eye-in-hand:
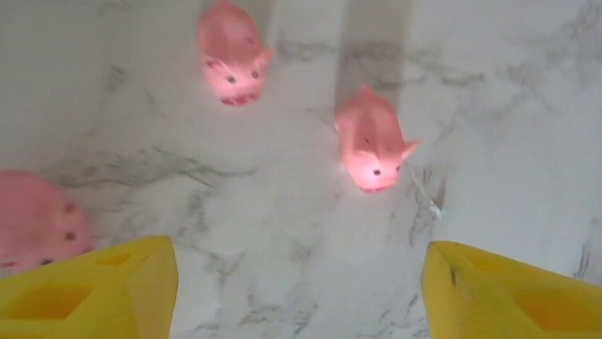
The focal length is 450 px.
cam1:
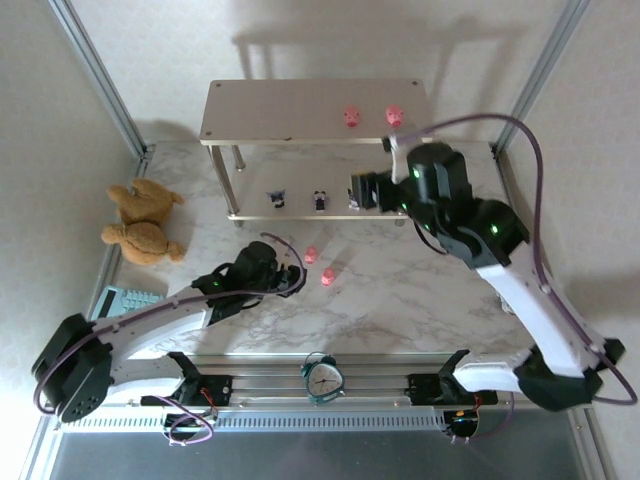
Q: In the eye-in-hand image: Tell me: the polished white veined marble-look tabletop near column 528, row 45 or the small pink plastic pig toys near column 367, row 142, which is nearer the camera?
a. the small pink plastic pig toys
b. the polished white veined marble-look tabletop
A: a
